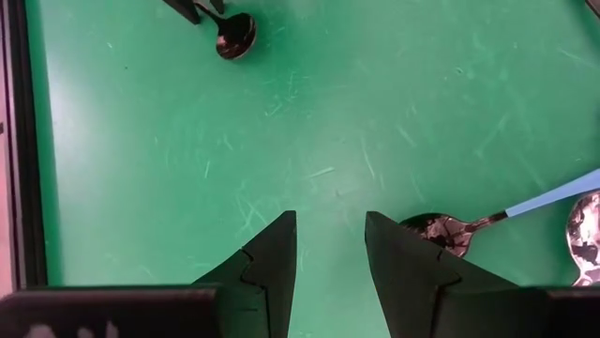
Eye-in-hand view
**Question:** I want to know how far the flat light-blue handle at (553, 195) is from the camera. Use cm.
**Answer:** Approx. 15.4 centimetres.

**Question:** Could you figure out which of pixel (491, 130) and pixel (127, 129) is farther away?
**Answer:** Pixel (127, 129).

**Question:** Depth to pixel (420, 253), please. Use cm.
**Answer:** Approx. 7.2 centimetres.

